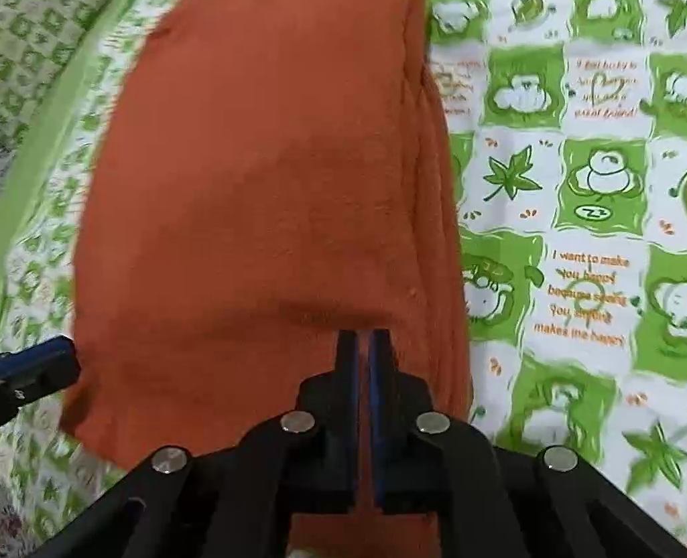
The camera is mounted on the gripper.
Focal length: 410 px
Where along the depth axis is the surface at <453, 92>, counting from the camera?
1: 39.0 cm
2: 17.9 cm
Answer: 2: 17.9 cm
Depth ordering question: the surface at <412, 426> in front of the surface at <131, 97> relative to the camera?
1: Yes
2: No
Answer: 1: Yes
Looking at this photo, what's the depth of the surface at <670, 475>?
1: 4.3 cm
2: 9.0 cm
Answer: 2: 9.0 cm
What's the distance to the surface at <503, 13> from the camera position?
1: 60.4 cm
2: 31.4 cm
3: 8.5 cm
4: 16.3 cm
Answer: 4: 16.3 cm
